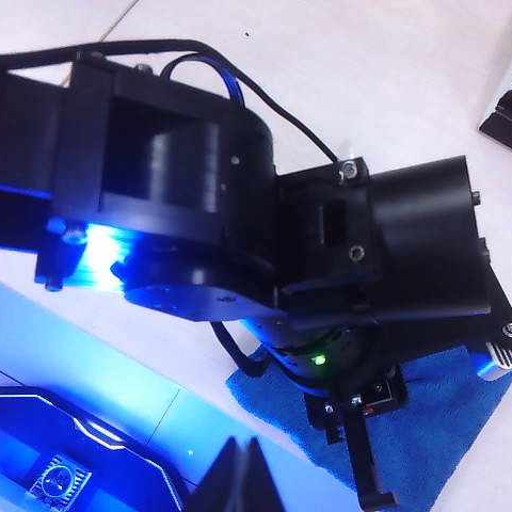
Taken left-right from the claw, the blue rag @ (421, 440) is located 10 centimeters to the right.
The fingertips would draw level with the blue rag @ (421, 440) after a forward move of 15 centimeters.
